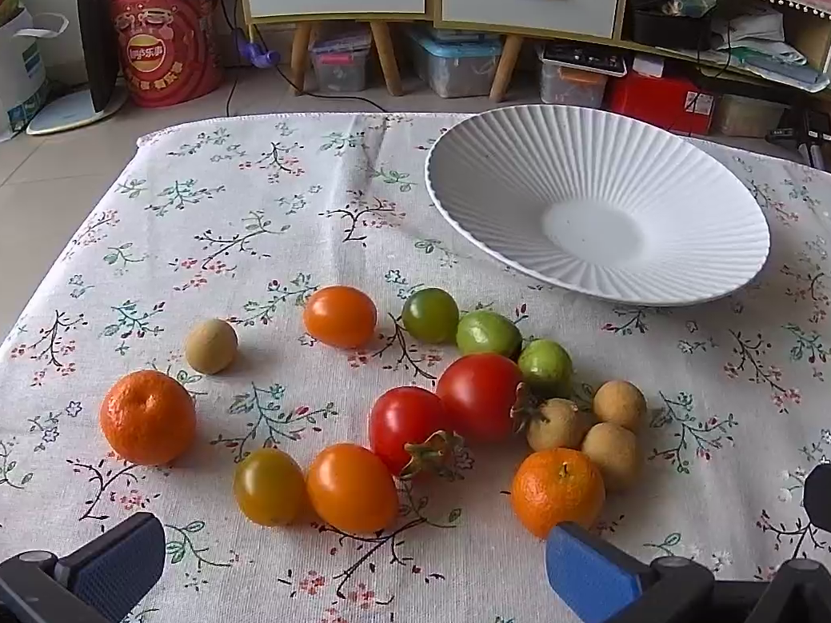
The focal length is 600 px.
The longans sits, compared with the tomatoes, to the right in the photo.
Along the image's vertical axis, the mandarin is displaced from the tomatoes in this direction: down.
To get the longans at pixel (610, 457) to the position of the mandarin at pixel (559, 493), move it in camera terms 2.8 centimetres to the left, 1.1 centimetres down and 1.5 centimetres back.
